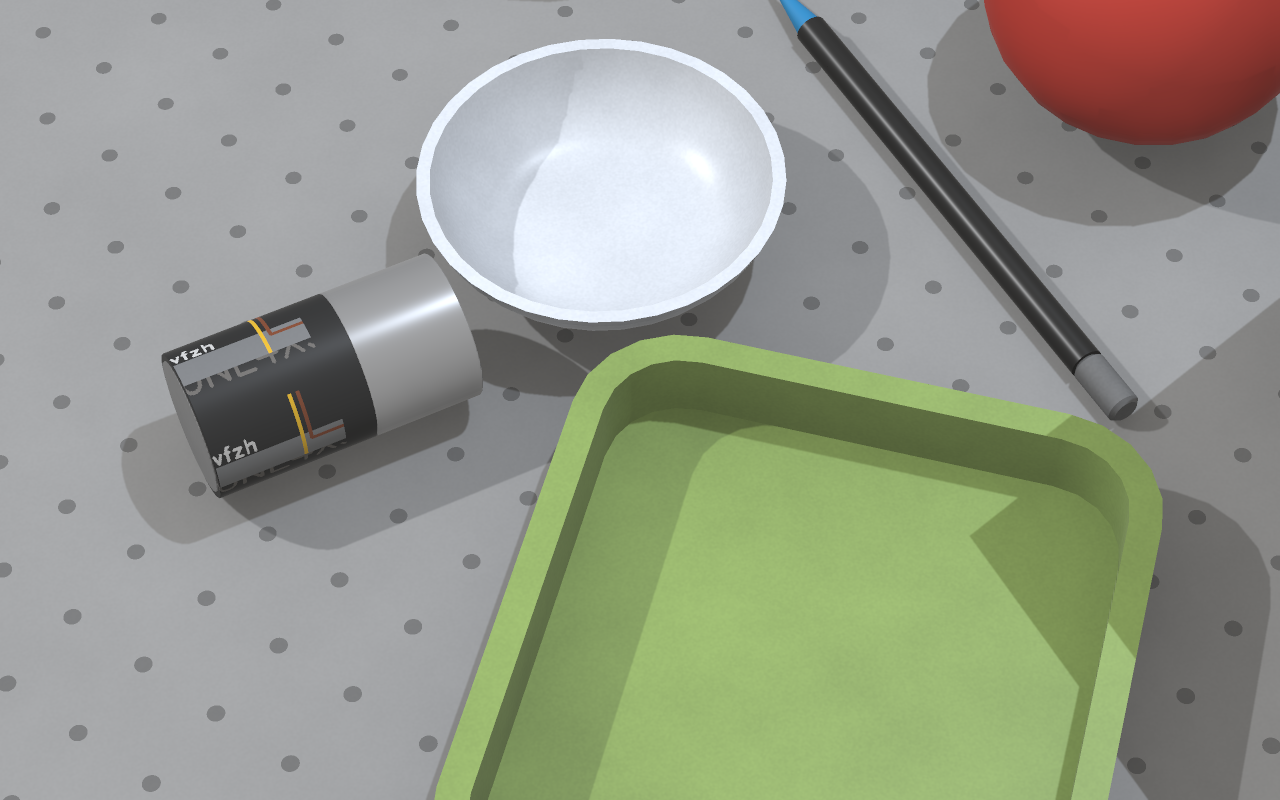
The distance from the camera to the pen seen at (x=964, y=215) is 65.4 cm.
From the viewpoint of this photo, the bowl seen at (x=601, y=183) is 66.5 cm away.
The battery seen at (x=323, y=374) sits 60.1 cm from the camera.
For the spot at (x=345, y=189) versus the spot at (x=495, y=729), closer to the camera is the spot at (x=495, y=729).
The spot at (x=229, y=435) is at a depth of 59.6 cm.
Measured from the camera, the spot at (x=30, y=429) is 63.0 cm away.
